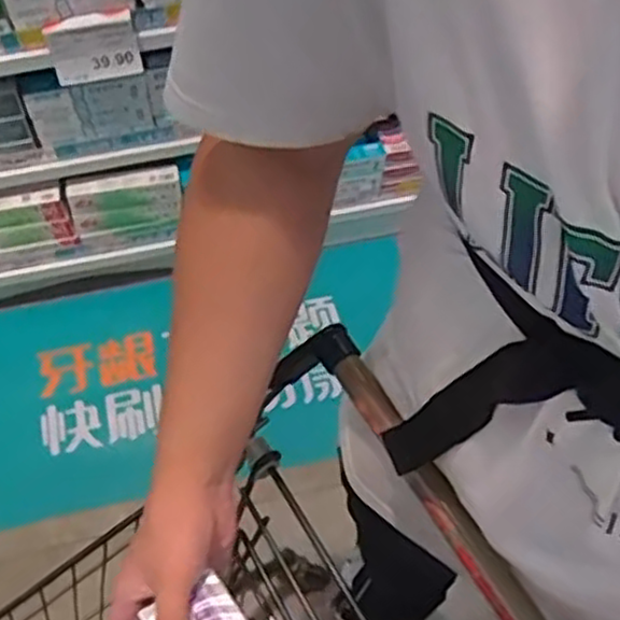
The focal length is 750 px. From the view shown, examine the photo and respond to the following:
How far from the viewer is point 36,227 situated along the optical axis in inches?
57.38

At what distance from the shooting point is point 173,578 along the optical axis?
0.468 metres

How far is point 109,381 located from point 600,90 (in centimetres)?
143.4

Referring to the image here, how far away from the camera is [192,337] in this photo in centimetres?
47.4

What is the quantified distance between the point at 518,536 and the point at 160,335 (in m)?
1.221

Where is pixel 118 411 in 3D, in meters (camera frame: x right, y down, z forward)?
(-0.391, 0.208, 1.503)

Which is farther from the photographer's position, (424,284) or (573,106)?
(424,284)

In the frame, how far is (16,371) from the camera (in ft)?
5.009

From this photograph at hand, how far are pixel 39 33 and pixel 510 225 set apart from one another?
107.3cm

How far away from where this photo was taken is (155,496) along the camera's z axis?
483 millimetres

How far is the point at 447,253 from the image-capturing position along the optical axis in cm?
44.5

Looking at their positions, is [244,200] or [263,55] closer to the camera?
[263,55]

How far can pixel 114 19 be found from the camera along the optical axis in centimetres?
115.3

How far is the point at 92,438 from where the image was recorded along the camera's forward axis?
1.461 metres

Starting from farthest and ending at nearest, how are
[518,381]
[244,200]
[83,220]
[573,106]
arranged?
[83,220], [244,200], [518,381], [573,106]

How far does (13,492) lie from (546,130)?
133.8 cm

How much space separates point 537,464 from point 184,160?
1.180 meters

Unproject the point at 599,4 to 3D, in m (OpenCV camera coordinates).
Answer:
(0.084, -0.090, 0.236)

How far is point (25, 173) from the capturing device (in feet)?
4.463

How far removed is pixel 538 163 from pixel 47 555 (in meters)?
1.273

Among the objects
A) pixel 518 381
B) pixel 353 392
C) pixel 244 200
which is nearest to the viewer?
pixel 518 381

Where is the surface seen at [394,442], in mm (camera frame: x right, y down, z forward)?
(58, 93, 531)

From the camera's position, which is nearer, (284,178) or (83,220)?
(284,178)
